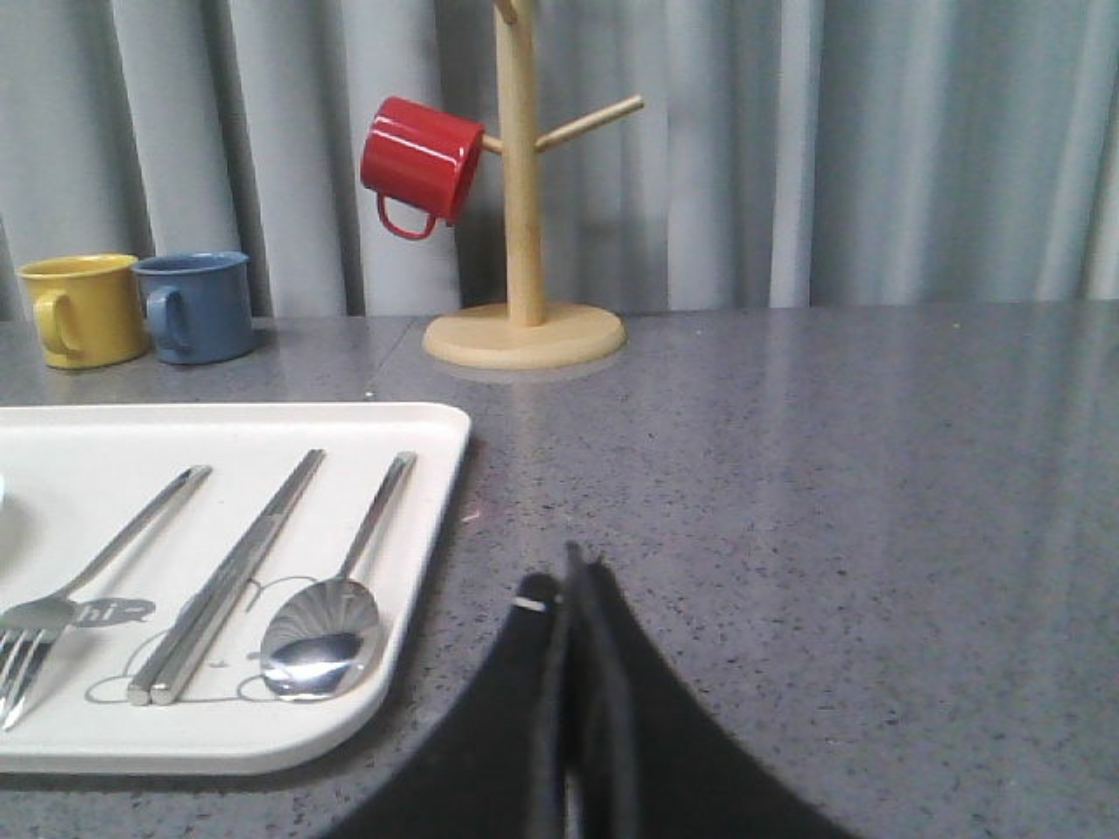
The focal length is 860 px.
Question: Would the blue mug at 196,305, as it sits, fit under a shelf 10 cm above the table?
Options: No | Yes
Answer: Yes

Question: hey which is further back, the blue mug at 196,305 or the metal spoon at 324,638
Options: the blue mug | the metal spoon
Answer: the blue mug

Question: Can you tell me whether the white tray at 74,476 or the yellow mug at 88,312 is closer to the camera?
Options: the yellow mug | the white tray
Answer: the white tray

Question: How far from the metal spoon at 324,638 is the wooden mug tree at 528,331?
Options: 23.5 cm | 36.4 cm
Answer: 36.4 cm

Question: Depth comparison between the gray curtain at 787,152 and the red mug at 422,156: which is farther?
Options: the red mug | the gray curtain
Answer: the gray curtain

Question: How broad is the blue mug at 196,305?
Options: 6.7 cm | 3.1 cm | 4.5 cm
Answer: 6.7 cm

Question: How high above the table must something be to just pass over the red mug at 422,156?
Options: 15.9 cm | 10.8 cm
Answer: 15.9 cm

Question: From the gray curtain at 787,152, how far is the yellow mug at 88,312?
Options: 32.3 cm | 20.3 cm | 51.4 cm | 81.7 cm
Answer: 51.4 cm

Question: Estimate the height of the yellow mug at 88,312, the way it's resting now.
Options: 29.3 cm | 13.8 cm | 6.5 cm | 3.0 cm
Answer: 6.5 cm

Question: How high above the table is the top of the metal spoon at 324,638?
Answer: 1.5 cm

